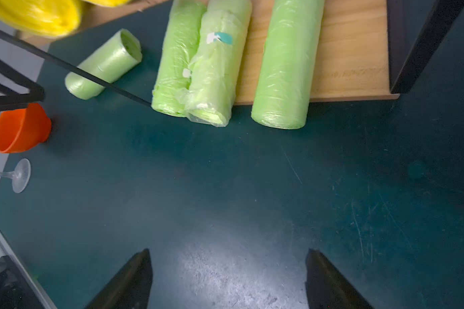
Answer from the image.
The gap from the gripper tips to the light green roll at [215, 62] is around 7.4in.
